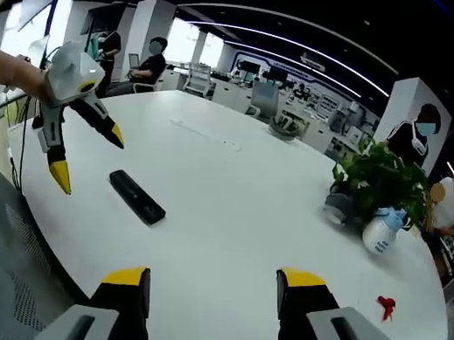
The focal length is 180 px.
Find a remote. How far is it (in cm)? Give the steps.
Pixel: (138, 197)
Edge pixels: (127, 205), (143, 189)
Size in pixels = √((143 − 127)² + (205 − 189)²) = 23 px
Real size ≈ 4.0 cm
Distance from the camera = focal length × real size / size in pixels = 180 × 4.0 / 23 = 31.3 cm
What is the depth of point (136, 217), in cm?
28.9
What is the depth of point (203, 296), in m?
0.216
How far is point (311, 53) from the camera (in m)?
3.841
